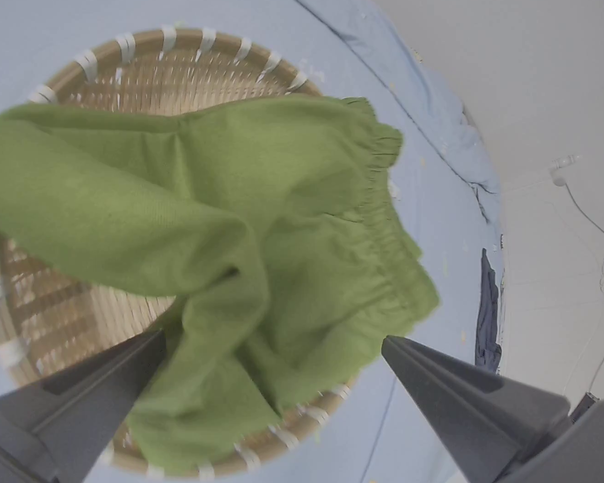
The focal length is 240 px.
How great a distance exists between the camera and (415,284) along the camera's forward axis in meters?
0.174

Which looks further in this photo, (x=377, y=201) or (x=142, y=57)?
(x=377, y=201)

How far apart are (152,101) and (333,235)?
15.2 centimetres

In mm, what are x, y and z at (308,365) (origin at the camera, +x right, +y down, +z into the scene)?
(6, 80, 144)

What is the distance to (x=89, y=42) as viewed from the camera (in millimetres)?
118

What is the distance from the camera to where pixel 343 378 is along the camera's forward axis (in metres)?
0.147

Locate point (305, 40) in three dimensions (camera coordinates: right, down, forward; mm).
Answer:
(15, -335, 314)

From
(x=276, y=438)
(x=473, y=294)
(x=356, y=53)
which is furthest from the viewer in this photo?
(x=473, y=294)

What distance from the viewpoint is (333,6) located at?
35.6 cm

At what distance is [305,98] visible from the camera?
0.126 metres

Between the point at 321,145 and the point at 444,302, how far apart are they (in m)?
0.488

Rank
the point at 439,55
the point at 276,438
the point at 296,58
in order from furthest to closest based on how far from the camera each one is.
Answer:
the point at 439,55
the point at 296,58
the point at 276,438

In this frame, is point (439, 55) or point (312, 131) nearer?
point (312, 131)

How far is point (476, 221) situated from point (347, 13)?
0.805 metres

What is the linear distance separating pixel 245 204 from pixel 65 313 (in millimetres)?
127

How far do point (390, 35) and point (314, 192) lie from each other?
62.3 centimetres

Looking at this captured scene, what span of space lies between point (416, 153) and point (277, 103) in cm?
47.6

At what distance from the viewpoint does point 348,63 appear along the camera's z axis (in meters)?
0.384

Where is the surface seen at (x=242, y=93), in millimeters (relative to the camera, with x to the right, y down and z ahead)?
(-42, -110, 151)

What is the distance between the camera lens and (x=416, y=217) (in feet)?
1.393

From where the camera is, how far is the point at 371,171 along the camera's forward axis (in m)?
0.152

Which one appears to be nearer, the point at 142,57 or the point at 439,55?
the point at 142,57

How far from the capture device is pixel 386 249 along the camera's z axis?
17.4 cm
